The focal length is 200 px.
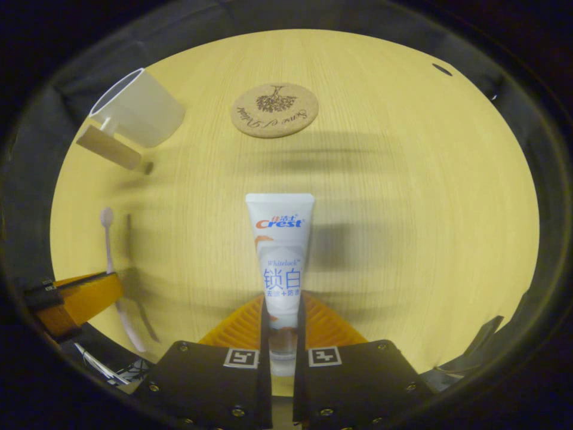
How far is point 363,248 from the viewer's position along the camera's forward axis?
0.147 m

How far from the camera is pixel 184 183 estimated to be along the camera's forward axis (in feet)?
0.562

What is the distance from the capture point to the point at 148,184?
0.582ft

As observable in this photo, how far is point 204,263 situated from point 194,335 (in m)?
0.089

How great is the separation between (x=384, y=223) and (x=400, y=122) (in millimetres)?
131

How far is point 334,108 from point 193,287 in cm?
24.3

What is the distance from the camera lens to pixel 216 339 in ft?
0.255

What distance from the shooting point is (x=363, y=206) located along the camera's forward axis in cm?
15.3

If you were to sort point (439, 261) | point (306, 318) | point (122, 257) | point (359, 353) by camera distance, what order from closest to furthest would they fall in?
1. point (359, 353)
2. point (306, 318)
3. point (439, 261)
4. point (122, 257)

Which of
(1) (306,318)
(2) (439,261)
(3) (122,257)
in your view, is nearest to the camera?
(1) (306,318)

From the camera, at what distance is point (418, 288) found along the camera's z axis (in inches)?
5.30

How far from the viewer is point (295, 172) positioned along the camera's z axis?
0.534 ft

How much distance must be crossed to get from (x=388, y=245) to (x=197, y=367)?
6.28 inches

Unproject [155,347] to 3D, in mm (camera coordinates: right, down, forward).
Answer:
(-161, 180, 144)

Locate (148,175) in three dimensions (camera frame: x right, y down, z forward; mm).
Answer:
(-154, -55, 179)

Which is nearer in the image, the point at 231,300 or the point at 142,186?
the point at 231,300

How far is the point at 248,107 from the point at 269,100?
2.4cm

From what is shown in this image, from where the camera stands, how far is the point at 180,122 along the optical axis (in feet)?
0.610

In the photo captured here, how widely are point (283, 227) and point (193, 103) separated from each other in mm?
225

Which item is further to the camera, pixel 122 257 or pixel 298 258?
pixel 122 257

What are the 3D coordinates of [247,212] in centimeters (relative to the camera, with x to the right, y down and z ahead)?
(-3.2, -0.2, 16.0)

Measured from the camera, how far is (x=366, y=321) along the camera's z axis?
13.4 cm
